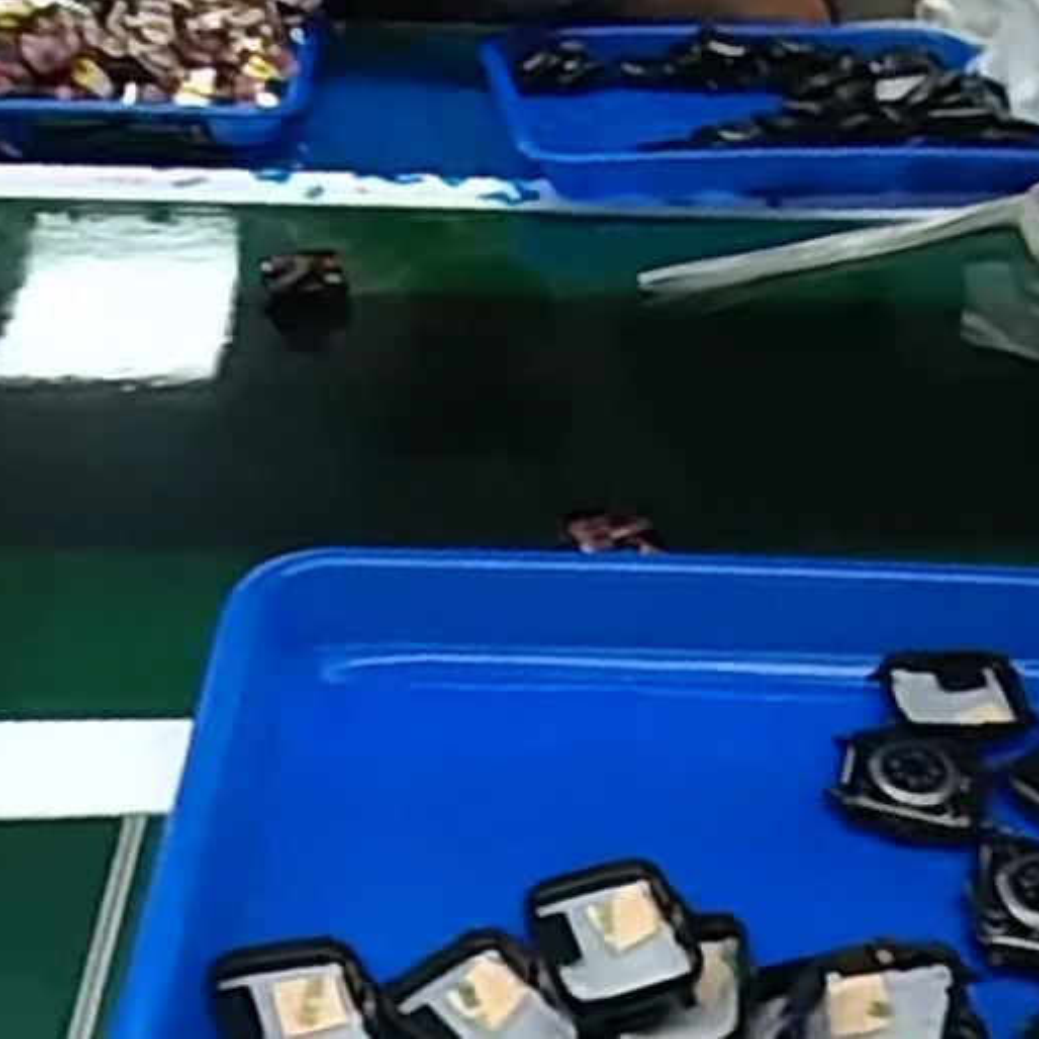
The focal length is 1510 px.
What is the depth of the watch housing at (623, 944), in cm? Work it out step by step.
Edges: (541, 958), (685, 909)
Real size ≈ 3.8 cm
Size in pixels = √((685 - 541)² + (958 - 909)²) = 152 px
Depth = focal length · real size / size in pixels = 1510 · 3.8 / 152 = 37.8 cm
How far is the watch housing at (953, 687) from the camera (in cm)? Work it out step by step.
Edges: (883, 692), (1023, 692)
Real size ≈ 4.3 cm
Size in pixels = 1023 - 883 = 140 px
Depth = focal length · real size / size in pixels = 1510 · 4.3 / 140 = 46.4 cm
